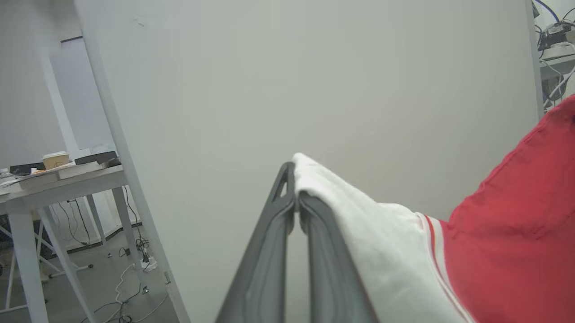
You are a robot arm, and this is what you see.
The spot at (x=91, y=231) appears at a camera distance of 2.052 m.
The spot at (x=311, y=139) and the spot at (x=108, y=241) differ in depth, and the closer of them is the spot at (x=311, y=139).
The distance between the lens and the spot at (x=506, y=55) is 0.558 m.
In the comparison between the spot at (x=459, y=70) and the spot at (x=129, y=98), the closer to the camera is the spot at (x=129, y=98).
